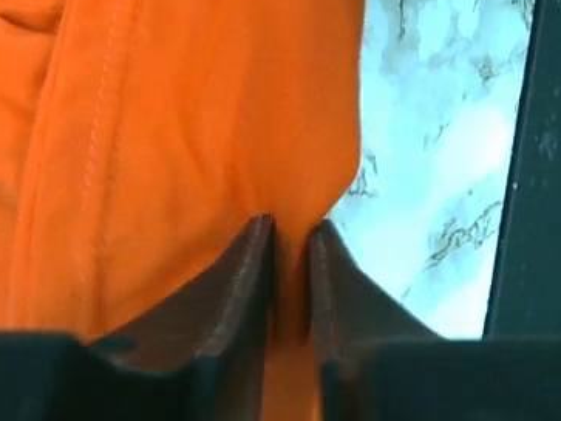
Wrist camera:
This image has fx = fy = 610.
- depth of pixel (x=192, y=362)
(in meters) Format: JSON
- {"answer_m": 0.066}
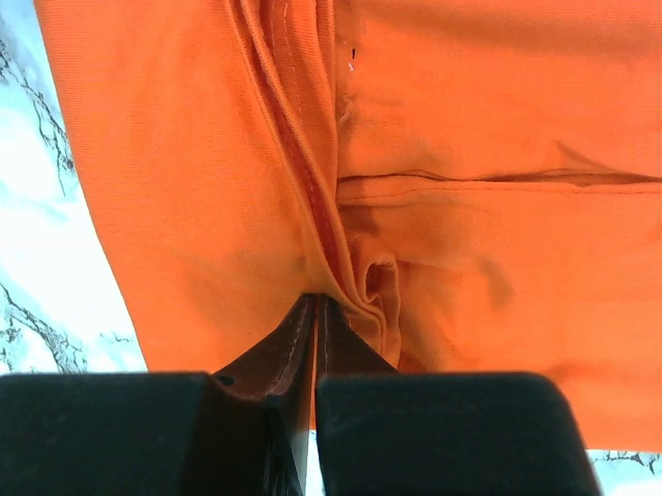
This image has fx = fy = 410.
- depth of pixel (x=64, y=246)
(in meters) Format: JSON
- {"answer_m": 0.157}
